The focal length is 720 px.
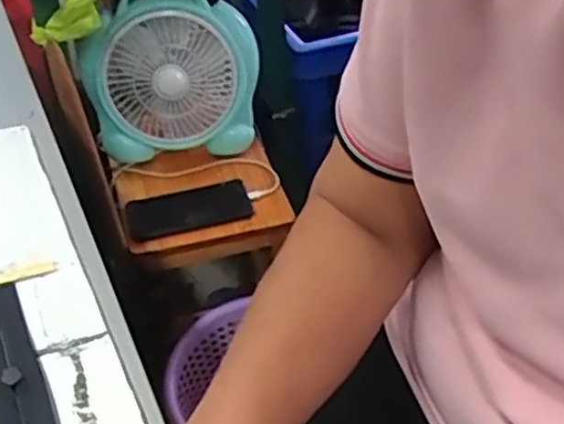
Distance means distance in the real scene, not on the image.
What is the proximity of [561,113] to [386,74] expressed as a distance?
104 mm

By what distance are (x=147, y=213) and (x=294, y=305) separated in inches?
24.84

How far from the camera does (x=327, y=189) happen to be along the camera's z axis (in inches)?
16.65

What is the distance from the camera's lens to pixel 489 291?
0.33 m

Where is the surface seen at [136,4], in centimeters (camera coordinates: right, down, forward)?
(-18.9, -26.8, 94.3)

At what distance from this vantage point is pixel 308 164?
3.994 feet

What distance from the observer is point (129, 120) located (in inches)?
39.72

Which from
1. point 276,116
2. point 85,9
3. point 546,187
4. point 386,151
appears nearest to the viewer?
point 546,187

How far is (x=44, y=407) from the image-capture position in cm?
35.9

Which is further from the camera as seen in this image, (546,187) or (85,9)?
(85,9)

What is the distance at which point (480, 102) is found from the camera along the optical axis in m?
0.29

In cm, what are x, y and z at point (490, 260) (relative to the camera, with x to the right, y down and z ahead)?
(9.2, 2.2, 32.1)

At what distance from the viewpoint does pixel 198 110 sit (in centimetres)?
102.9

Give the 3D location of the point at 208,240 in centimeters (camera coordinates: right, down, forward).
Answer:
(-9.7, 3.8, 94.3)

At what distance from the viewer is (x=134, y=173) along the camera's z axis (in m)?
1.03

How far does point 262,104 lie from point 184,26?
0.16m

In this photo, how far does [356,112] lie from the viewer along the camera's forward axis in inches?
14.71

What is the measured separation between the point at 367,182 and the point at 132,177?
68.6 cm

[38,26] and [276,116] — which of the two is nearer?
[38,26]

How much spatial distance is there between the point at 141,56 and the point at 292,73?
25.2 cm

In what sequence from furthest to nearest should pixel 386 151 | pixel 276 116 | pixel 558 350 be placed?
pixel 276 116 → pixel 386 151 → pixel 558 350

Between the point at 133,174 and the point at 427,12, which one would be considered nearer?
the point at 427,12

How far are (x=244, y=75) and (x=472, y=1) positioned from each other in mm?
753
